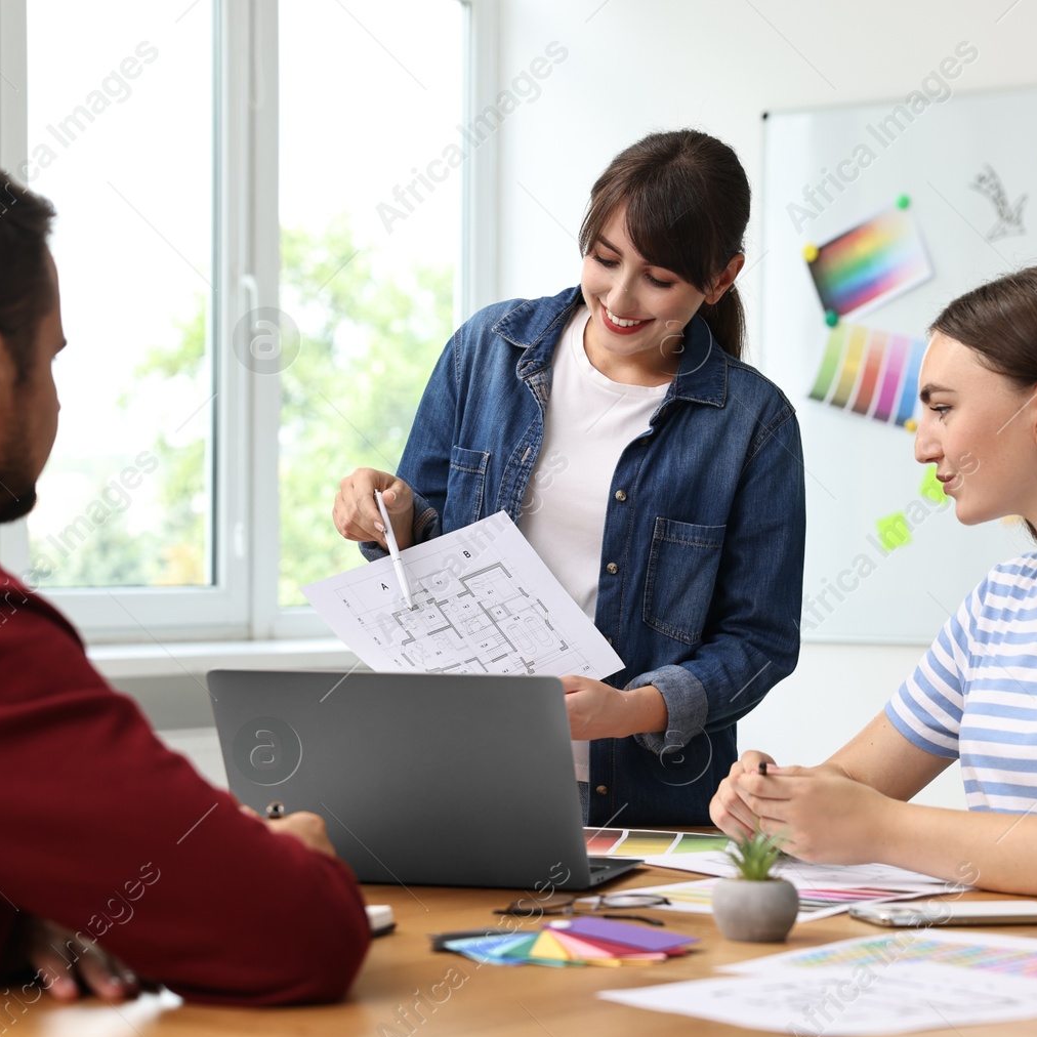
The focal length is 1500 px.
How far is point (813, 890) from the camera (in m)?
1.445
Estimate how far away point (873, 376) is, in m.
3.605
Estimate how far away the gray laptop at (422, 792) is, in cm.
136.9
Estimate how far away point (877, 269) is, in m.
3.590
